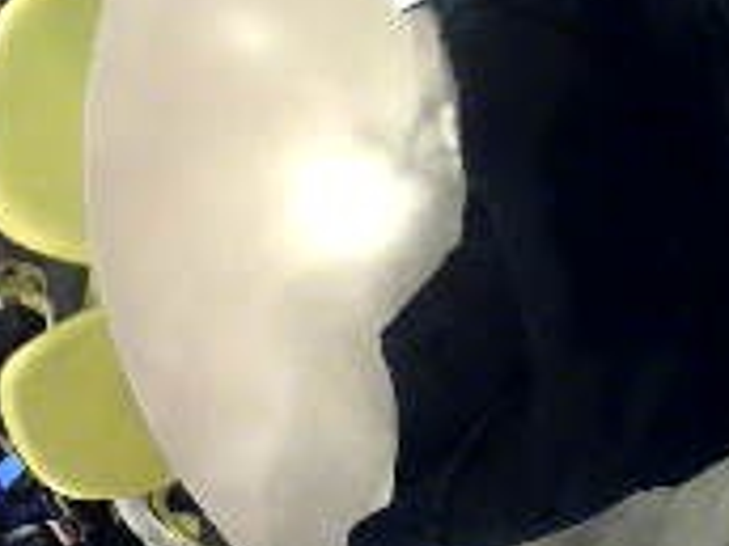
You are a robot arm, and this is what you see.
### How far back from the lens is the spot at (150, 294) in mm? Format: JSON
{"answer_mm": 166}

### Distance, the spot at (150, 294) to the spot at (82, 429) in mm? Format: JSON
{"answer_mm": 625}

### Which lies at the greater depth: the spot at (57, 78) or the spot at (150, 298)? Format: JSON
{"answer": "spot at (57, 78)"}

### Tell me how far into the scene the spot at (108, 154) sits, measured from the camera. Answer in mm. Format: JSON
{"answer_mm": 161}

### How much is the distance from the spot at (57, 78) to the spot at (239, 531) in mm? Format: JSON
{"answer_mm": 497}

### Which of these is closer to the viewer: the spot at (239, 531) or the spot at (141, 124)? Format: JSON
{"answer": "spot at (141, 124)"}

